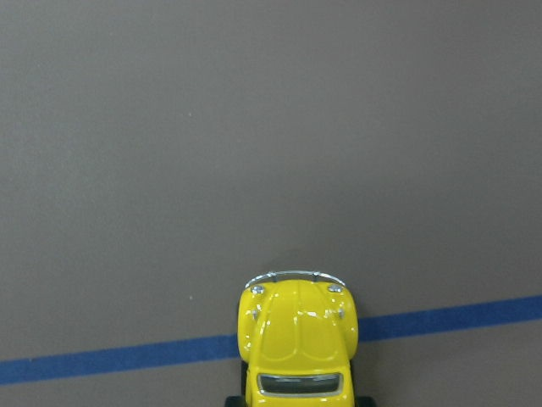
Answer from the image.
Query: Give the depth of pixel <96, 36> relative to the camera. A rough figure will do.
Result: approx. 20 centimeters
Query: What is the distance between the camera and pixel <186, 180>? A rough figure will do.
Result: approx. 18 centimeters
Query: What is the distance between the camera and pixel <411, 236>? A rough figure will do.
Result: approx. 18 centimeters
Query: I want to know how far pixel <66, 351> is from the camera. A rough figure will do.
Result: approx. 17 centimeters
Query: What's the camera's distance to pixel <64, 113>? A rough figure will do.
Result: approx. 19 centimeters
Query: Not the pixel distance, the real one: how far is pixel <96, 36> from pixel <411, 236>? A rough figure will do.
Result: approx. 18 centimeters
Query: Tell me the distance between the camera and pixel <273, 140>. A rough figure will do.
Result: approx. 19 centimeters
